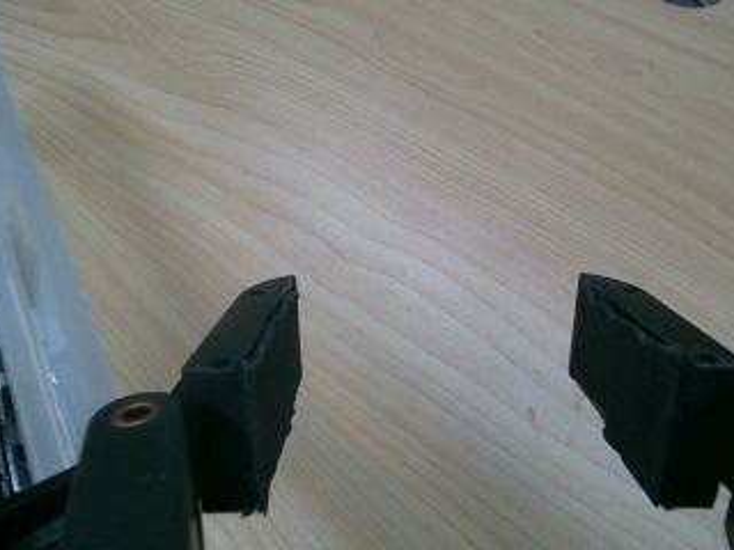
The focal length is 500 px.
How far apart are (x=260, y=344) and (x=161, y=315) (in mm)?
142

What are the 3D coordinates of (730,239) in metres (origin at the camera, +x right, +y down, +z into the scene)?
(0.158, -0.015, 0.207)

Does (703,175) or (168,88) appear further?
(168,88)

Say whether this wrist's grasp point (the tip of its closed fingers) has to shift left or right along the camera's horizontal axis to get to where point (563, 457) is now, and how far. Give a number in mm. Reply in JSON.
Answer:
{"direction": "right", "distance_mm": 52}

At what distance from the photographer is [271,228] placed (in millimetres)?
222

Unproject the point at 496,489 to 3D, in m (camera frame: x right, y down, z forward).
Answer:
(0.043, 0.071, 0.163)

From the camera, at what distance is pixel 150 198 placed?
234 millimetres

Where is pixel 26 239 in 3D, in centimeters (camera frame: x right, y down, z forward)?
(-14.9, -1.6, 22.6)

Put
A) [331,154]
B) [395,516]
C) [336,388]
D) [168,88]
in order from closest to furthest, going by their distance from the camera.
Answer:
1. [395,516]
2. [336,388]
3. [331,154]
4. [168,88]

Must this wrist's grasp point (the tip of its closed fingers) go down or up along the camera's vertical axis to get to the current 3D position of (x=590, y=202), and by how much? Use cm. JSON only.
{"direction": "up", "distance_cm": 3.9}

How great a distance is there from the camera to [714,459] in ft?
0.23

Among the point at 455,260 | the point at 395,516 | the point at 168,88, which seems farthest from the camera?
the point at 168,88

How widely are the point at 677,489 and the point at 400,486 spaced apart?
107mm

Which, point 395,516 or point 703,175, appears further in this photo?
point 703,175

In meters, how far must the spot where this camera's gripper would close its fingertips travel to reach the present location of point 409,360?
0.08

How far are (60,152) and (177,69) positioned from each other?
76mm

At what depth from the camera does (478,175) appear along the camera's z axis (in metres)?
0.23

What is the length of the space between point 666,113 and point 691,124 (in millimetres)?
13

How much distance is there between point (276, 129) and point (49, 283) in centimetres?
12.2

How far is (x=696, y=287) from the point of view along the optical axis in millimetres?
197

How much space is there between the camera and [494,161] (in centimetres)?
23.5

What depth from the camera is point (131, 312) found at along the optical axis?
204 mm

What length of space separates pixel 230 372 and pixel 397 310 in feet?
0.43

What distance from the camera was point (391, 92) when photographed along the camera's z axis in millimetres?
263

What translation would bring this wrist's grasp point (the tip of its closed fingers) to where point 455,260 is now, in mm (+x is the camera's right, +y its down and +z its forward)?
(22, -13, 97)

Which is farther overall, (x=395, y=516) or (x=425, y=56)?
(x=425, y=56)

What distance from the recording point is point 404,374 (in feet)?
0.61
